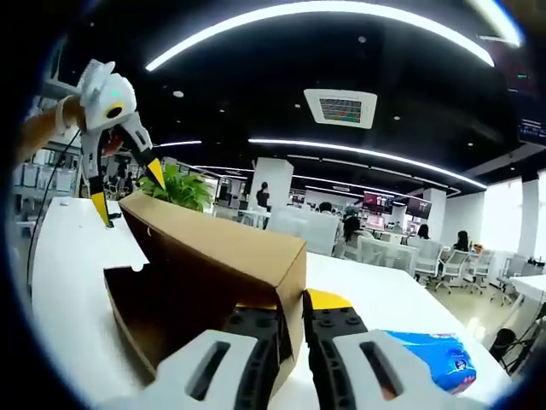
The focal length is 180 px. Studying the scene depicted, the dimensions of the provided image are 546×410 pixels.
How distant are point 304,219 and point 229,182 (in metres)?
4.149

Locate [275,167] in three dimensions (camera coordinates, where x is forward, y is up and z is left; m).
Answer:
(4.579, 1.056, 0.263)

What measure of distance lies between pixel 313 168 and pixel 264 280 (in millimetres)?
4854

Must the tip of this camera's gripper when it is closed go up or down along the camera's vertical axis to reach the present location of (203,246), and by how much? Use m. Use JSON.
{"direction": "up", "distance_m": 0.032}

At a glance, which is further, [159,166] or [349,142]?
[349,142]

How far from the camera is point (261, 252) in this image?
0.096 metres

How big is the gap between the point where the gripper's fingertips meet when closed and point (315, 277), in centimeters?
55.0

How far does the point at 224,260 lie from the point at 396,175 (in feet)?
17.630

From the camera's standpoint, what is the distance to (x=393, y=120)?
7.205 feet

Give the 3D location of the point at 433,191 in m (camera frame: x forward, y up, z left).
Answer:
(3.930, 0.492, -4.316)

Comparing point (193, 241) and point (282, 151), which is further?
point (282, 151)

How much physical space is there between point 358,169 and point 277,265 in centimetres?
495.0

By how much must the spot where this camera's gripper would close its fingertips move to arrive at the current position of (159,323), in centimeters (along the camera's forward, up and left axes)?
(8.4, -15.1, 24.0)

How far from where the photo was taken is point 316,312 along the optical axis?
7.5 centimetres

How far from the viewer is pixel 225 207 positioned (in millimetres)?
4781

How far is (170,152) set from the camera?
4852 millimetres

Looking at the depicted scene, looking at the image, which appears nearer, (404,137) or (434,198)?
(404,137)

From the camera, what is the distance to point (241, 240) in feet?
0.350

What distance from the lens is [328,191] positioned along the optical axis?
4.586 meters

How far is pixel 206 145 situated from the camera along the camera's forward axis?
15.195 feet

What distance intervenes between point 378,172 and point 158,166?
16.946ft

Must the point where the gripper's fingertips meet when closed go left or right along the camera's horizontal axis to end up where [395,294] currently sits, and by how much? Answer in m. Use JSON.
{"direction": "right", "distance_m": 0.387}

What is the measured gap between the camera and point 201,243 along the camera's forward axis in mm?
102

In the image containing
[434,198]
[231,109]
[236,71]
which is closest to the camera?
[236,71]

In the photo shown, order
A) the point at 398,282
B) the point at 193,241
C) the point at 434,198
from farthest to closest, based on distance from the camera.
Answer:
the point at 434,198 → the point at 398,282 → the point at 193,241

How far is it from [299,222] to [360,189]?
3.884 metres

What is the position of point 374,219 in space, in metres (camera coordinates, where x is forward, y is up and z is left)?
(3.183, -0.219, -1.700)
